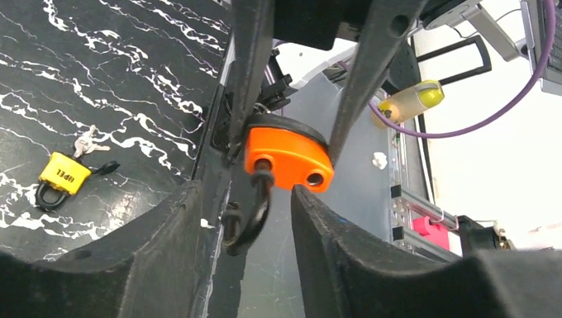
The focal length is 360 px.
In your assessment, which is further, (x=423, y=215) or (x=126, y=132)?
(x=423, y=215)

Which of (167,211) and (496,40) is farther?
(496,40)

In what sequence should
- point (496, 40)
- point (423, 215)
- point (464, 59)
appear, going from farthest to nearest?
point (464, 59) → point (423, 215) → point (496, 40)

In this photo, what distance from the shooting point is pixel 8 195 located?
38.2 cm

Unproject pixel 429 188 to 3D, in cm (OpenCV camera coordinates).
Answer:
(102.6, 20.5, 258.6)

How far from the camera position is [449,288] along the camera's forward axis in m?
0.039

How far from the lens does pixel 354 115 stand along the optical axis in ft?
0.595

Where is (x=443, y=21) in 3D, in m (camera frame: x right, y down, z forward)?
(0.210, -0.180, 0.475)

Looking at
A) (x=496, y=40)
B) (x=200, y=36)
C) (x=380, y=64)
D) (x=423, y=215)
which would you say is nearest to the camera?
(x=380, y=64)

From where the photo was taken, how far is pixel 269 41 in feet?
0.636

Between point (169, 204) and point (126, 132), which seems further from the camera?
point (126, 132)

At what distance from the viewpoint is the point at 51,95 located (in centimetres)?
44.9

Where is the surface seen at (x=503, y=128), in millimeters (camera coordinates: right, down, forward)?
(1390, -194, 2344)

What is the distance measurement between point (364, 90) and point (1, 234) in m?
0.413

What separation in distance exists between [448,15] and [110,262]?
0.507m

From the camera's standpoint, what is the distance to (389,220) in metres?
0.864

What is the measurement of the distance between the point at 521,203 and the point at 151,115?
2.247 m

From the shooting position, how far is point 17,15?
0.451m

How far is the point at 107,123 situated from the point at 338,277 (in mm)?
497

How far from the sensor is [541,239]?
928mm

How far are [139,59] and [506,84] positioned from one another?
2.457 metres

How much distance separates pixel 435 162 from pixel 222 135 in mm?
2367

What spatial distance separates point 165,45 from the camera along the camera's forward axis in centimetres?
60.2
